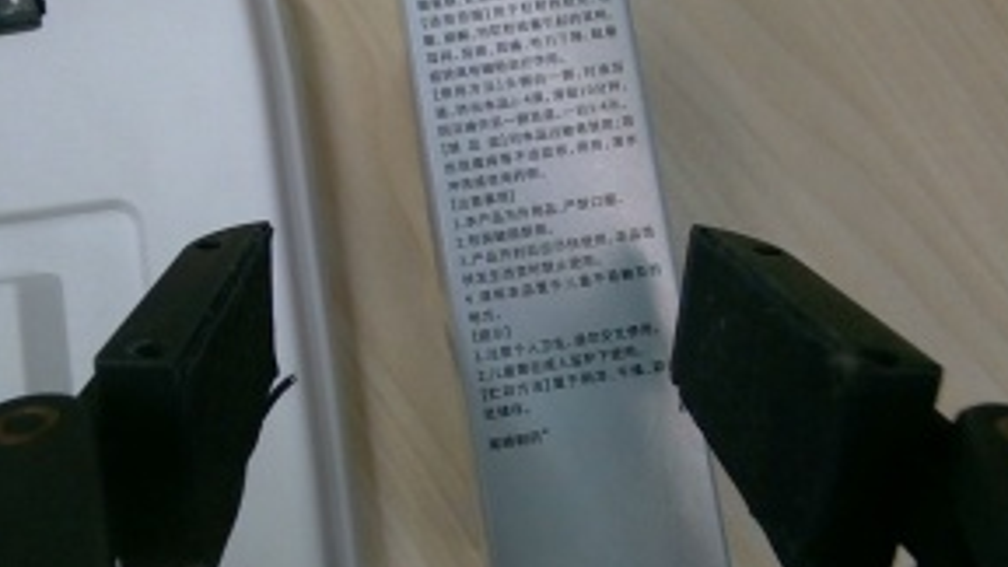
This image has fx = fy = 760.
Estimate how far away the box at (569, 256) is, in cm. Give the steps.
Real size ≈ 3.5 cm
Endpoints: (445, 277), (666, 241)
Size in pixels = √((666 − 445)² + (277 − 241)²) = 224 px
Depth = focal length × real size ÷ size in pixels = 760 × 3.5 ÷ 224 = 11.9 cm
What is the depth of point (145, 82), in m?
0.182
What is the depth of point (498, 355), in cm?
11.7
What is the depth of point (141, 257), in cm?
18.3
